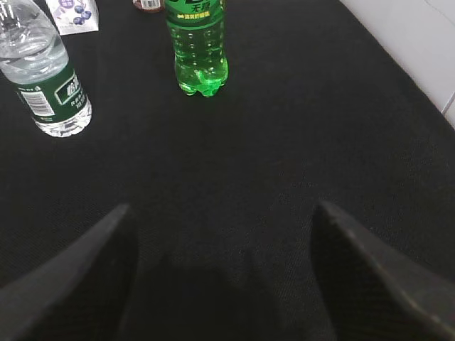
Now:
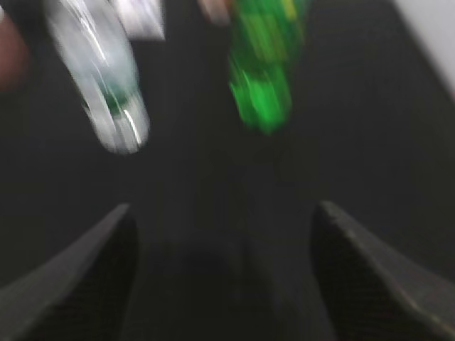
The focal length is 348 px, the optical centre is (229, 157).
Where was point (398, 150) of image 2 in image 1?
[318, 57]
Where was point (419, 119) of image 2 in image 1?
[335, 28]
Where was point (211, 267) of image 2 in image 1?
[159, 186]
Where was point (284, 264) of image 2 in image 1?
[226, 170]
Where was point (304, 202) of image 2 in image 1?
[238, 116]
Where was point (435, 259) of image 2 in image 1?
[359, 139]
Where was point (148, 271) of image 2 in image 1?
[98, 202]
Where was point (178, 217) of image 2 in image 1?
[120, 151]
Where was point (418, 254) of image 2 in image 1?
[344, 138]
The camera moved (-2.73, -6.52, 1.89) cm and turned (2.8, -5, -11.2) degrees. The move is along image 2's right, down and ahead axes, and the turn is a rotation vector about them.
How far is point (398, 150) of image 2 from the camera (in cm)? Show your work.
Match in image 1: (318, 57)
Lens distortion: small
Without the rotation = (318, 57) rotated by (-2.8, 5, 11.2) degrees = (366, 95)
Parallax in y = 95 − 150 = -55 px
Pixels from centre = 95 − 157 = -62 px
Depth = (focal length × move down − pixels from centre × move ahead) ÷ parallax = (348 × (-6.52) − (-62) × 1.89) ÷ (-55) = (-2268.96 − (-117.18)) ÷ (-55) = -2151.78 ÷ (-55) = 39.1 cm
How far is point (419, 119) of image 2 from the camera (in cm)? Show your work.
Match in image 1: (335, 28)
Lens distortion: small
Without the rotation = (335, 28) rotated by (-2.8, 5, 11.2) degrees = (389, 69)
Parallax in y = 69 − 119 = -50 px
Pixels from centre = 69 − 157 = -88 px
Depth = (focal length × move down − pixels from centre × move ahead) ÷ parallax = (348 × (-6.52) − (-88) × 1.89) ÷ (-50) = (-2268.96 − (-166.32)) ÷ (-50) = -2102.64 ÷ (-50) = 42.1 cm
